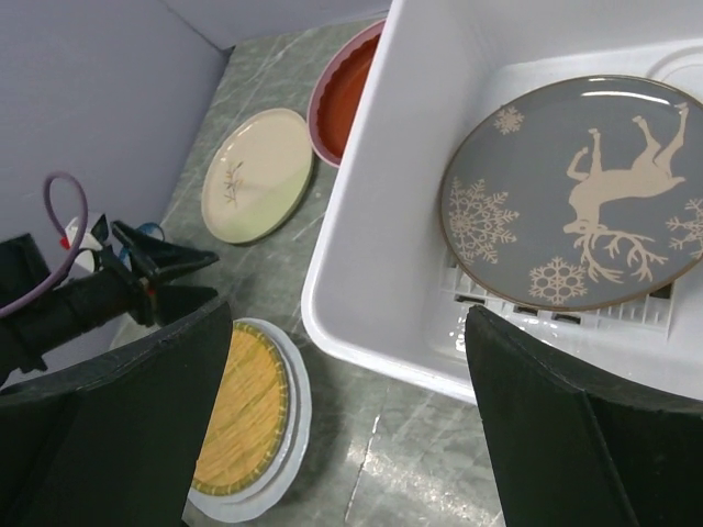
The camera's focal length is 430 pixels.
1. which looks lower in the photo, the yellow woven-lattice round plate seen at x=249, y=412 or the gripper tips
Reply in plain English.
The yellow woven-lattice round plate seen at x=249, y=412 is lower in the photo.
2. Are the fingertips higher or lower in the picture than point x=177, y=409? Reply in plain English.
In the picture, the fingertips appear higher than point x=177, y=409.
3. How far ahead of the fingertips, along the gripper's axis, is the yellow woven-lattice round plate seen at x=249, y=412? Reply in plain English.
The axial distance from the jaws to the yellow woven-lattice round plate seen at x=249, y=412 is 0.088 meters.
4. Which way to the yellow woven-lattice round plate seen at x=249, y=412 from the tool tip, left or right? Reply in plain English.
To reach the yellow woven-lattice round plate seen at x=249, y=412, the hand has to go left.
